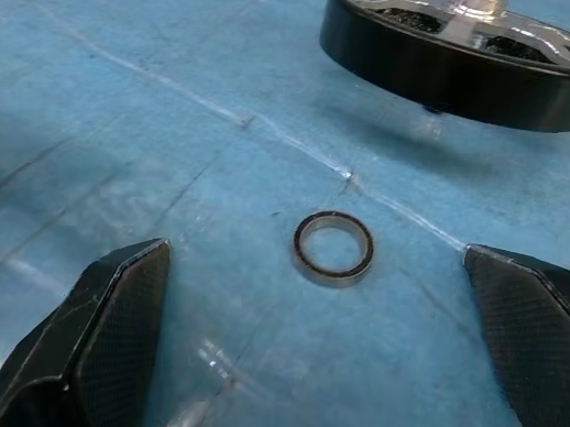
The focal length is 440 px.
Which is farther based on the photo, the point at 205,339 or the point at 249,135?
the point at 249,135

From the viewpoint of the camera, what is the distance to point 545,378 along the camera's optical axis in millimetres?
74

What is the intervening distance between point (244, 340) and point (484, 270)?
0.177 ft

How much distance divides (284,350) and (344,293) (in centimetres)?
2.0

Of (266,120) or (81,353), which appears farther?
(266,120)

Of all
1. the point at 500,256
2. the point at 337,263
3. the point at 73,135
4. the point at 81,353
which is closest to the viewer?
the point at 81,353

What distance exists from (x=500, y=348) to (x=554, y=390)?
1.5 centimetres

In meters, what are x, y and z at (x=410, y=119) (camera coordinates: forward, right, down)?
(0.145, 0.042, -0.031)

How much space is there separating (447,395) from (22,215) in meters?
0.11

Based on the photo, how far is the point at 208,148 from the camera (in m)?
0.13

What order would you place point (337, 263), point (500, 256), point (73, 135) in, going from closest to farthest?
point (500, 256) < point (337, 263) < point (73, 135)

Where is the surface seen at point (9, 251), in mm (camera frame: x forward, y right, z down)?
(104, -68, 9)

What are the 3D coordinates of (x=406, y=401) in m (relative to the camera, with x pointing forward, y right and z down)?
(0.091, 0.025, 0.039)

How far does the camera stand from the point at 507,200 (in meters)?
0.13

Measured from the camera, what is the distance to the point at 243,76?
15.3 cm

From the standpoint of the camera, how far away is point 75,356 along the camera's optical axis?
6.0 cm

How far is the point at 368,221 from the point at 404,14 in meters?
0.08

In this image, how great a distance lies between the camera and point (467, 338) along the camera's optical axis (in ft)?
0.33

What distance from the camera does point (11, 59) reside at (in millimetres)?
151

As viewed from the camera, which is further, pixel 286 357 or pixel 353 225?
pixel 353 225

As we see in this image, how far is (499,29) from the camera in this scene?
0.439 feet

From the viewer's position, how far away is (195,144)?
0.13 metres

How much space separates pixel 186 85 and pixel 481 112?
0.310 feet
